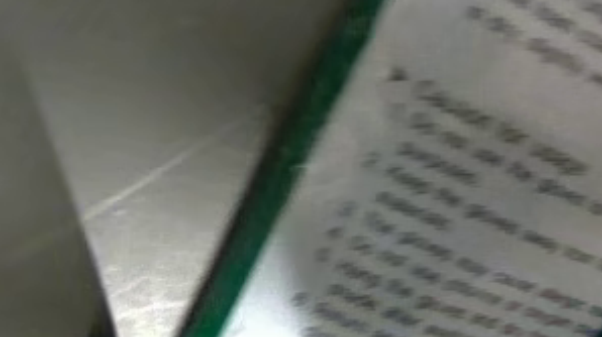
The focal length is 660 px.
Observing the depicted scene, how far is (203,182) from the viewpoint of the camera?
93 millimetres

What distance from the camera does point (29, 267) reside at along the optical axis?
9.6cm

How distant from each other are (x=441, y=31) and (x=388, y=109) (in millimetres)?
13

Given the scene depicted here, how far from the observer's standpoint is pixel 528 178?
3.58 inches

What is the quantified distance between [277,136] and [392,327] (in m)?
0.04

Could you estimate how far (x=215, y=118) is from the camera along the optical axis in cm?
8.9

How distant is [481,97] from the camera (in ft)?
0.29

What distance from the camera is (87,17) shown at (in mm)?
84

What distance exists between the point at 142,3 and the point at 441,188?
0.153 ft

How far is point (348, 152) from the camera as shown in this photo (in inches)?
3.55

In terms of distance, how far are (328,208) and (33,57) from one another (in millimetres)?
43

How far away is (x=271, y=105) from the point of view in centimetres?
8.9

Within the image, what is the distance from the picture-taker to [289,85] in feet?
0.29

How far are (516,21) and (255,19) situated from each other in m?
0.03

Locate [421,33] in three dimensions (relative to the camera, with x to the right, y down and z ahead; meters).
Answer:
(0.016, -0.018, 0.085)

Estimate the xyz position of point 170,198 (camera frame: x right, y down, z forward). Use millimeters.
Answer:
(-18, 4, 93)

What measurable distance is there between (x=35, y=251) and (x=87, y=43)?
0.099 feet

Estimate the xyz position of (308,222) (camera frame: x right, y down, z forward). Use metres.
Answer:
(0.001, 0.008, 0.094)
